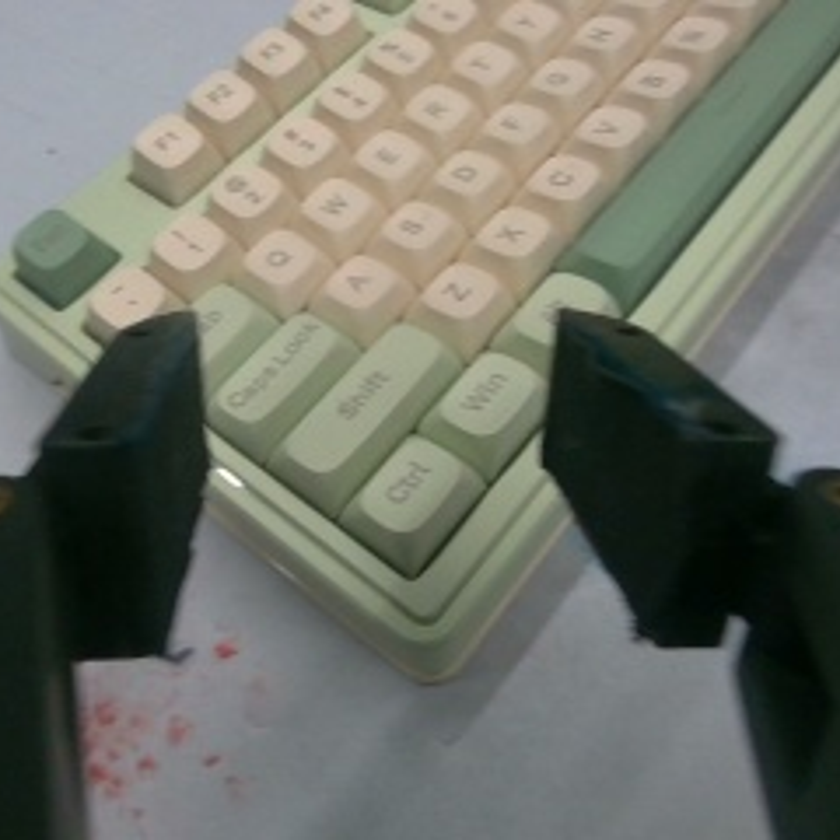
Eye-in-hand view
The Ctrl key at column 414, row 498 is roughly 17mm across.
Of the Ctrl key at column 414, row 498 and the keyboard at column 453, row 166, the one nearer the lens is the Ctrl key.
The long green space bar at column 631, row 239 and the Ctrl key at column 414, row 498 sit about 72mm from each other.
